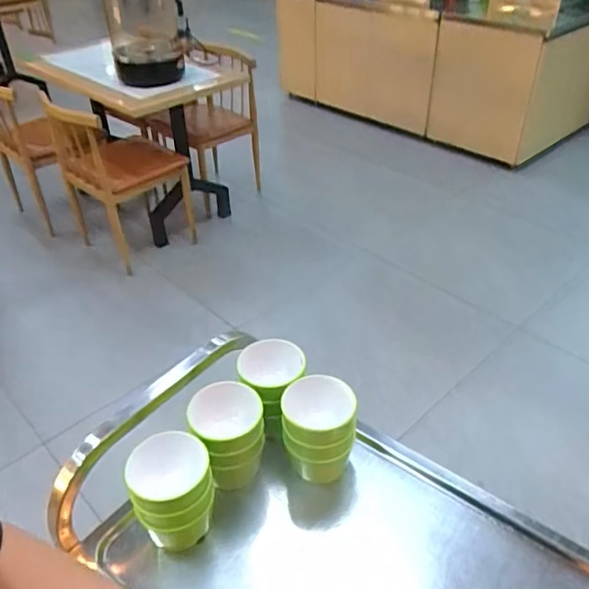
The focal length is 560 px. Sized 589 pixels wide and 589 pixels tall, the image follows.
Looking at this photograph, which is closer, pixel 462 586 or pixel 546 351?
pixel 462 586

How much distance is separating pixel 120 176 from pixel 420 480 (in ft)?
6.931

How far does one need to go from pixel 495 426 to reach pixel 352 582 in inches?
49.81

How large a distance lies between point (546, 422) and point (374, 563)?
1.334 metres

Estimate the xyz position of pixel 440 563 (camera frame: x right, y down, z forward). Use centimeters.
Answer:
(20.4, 37.6, 78.2)

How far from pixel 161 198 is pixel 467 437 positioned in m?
1.858

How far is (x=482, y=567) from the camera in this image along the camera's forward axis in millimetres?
775

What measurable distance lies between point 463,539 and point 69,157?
2.475 m

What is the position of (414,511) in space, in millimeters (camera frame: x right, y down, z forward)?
(180, 326, 840)

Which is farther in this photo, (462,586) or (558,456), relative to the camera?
(558,456)

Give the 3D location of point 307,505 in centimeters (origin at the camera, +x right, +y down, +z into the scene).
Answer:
(2.0, 32.4, 86.1)

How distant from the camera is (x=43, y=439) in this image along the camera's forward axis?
77.43 inches

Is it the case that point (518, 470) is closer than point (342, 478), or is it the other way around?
point (342, 478)

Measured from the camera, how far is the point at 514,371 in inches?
80.27

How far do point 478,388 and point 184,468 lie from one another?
1.456 meters

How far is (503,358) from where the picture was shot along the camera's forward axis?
6.864 feet

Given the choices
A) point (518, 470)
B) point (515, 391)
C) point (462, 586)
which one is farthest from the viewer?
point (515, 391)

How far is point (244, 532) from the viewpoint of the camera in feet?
2.724

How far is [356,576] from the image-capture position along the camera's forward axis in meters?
0.776

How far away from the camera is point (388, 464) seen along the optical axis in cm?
89.8

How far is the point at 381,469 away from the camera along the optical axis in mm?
892

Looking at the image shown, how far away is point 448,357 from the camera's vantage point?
6.985 ft

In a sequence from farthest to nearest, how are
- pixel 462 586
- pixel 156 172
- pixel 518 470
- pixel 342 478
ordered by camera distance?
pixel 156 172
pixel 518 470
pixel 342 478
pixel 462 586
